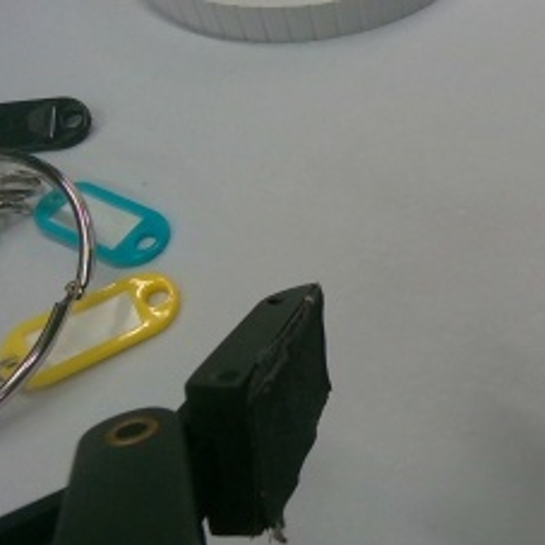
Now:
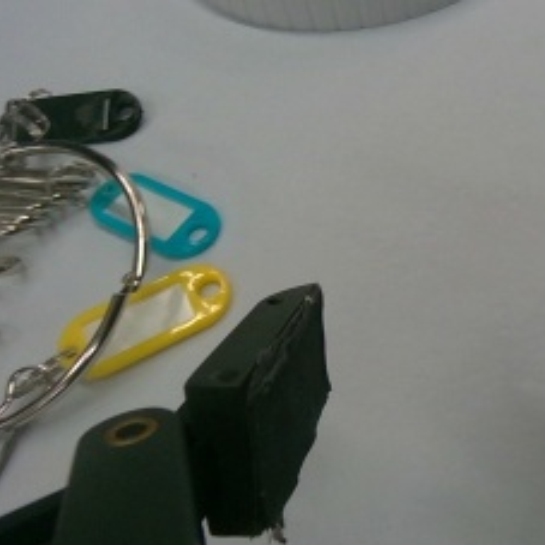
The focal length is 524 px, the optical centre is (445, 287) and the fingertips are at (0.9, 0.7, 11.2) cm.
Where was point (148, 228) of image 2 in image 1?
[94, 236]
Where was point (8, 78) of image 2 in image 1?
out of view
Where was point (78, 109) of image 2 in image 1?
[24, 116]
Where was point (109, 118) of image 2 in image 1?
[56, 126]
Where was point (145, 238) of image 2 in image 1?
[90, 247]
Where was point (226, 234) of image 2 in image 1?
[176, 242]
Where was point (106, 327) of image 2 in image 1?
[49, 336]
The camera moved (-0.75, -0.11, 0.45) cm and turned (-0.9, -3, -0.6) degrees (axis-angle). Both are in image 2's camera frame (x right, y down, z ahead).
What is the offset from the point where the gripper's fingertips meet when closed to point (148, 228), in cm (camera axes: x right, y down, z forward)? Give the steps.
In image 1: (94, 236)
Lens distortion: small
With the camera's turn undone = (94, 236) rotated by (0.9, 3, 0.6) degrees = (132, 226)
Parallax in x = 132 - 148 = -16 px
Pixels from centre = 132 - 445 = -313 px
Depth = (focal length * move right - pixels from centre * move ahead) / parallax = (524 * (-0.75) - (-313) * 0.45) / (-16) = (-393 - (-140.85)) / (-16) = -252.15 / (-16) = 15.8 cm
Right of the camera = (x - centre x) * depth / focal length = (148 - 445) * 15.8 / 524 = -9.0 cm
Down from the camera = (y - centre y) * depth / focal length = (228 - 287) * 15.8 / 524 = -1.8 cm
From the fingertips = (right, down, depth) - fingertips = (-9.0, -1.8, 15.8) - (0.9, 0.7, 11.2) = (-9.9, -2.5, 4.6) cm
Between the fingers? no
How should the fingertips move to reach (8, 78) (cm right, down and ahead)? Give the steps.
In image 1: out of view, so can't triangulate
Depth by eye ≈ 21.2 cm
Right of the camera ≈ -17.9 cm
Down from the camera ≈ -8.6 cm
From the fingertips = (right, down, depth) - fingertips = (-17.9, -8.6, 21.2) - (0.9, 0.7, 11.2) = (-18.8, -9.3, 10.0) cm
Between the fingers? no
